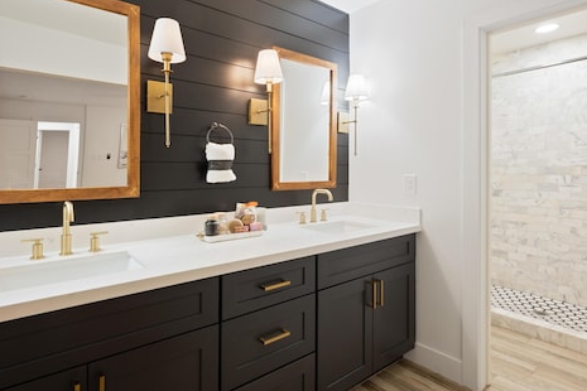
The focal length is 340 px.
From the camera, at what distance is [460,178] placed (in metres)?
2.18

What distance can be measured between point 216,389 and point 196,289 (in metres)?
0.41

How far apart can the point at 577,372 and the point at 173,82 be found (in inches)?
118

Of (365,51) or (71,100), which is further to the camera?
(365,51)

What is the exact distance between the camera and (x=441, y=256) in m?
2.29

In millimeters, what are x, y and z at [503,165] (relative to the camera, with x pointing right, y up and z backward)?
(2062, 307, -3702)

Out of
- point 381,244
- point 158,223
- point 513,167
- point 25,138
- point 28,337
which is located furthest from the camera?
point 513,167

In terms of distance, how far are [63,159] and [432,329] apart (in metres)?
2.34

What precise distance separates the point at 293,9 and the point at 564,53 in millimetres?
2505

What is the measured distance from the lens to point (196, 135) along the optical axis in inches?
71.8

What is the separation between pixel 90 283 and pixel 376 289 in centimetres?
152

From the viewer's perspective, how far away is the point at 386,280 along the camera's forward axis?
83.8 inches

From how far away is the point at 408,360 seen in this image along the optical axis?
2.42 meters

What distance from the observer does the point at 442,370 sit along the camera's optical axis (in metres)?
2.26

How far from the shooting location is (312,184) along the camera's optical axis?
2468mm

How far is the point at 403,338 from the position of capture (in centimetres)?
228

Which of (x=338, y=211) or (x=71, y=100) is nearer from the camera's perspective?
(x=71, y=100)

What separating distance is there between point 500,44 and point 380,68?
159 cm

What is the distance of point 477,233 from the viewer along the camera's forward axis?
2119mm

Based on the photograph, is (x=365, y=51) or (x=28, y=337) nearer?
(x=28, y=337)

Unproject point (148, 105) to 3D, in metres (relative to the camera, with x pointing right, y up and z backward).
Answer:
(-0.73, 0.45, -1.60)

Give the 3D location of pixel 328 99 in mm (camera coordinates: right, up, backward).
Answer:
(247, 727, -2574)

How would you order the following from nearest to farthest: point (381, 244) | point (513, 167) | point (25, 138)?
1. point (25, 138)
2. point (381, 244)
3. point (513, 167)
